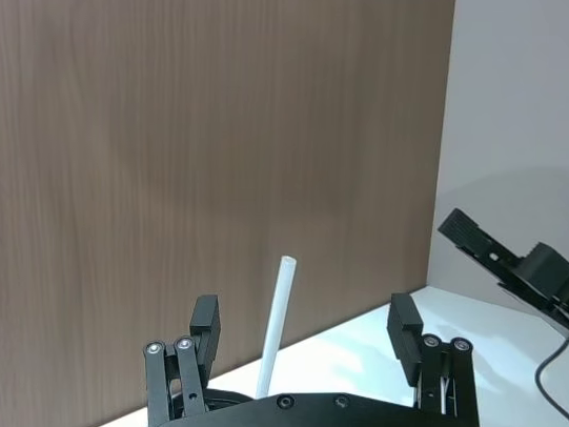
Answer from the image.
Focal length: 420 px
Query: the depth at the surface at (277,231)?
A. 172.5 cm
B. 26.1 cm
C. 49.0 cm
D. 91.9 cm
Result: C. 49.0 cm
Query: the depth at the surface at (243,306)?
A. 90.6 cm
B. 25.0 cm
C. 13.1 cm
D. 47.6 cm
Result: D. 47.6 cm
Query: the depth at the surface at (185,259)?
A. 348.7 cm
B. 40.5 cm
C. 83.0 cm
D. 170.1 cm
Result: B. 40.5 cm
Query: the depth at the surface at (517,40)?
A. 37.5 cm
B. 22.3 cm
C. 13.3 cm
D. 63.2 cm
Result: D. 63.2 cm
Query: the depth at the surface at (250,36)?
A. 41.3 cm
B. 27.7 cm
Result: A. 41.3 cm
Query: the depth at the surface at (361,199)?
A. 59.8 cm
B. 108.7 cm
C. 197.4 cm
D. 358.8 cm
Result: A. 59.8 cm
